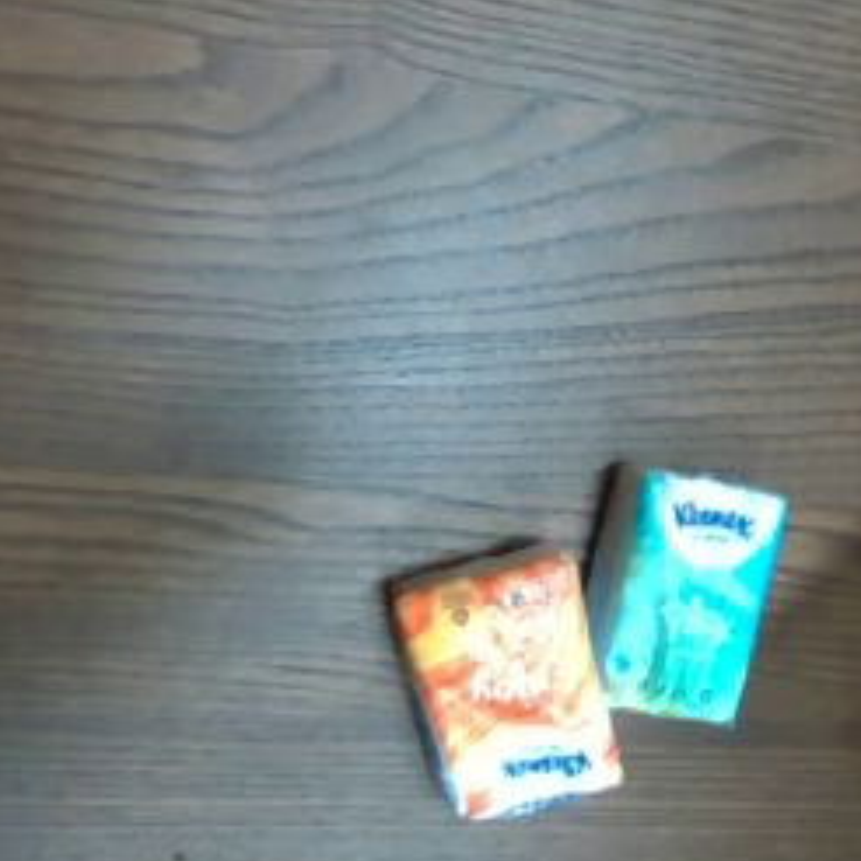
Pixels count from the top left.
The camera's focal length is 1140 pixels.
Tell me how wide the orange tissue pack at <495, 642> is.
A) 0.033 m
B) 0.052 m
B
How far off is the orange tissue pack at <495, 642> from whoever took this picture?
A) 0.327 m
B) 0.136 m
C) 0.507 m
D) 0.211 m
A
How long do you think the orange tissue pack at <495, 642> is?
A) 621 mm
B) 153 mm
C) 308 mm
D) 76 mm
D
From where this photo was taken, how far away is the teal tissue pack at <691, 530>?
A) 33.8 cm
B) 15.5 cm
A
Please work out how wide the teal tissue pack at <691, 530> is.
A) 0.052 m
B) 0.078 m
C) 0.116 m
A
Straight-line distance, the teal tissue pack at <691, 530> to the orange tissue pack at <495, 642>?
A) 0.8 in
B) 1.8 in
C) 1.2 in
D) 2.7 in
D
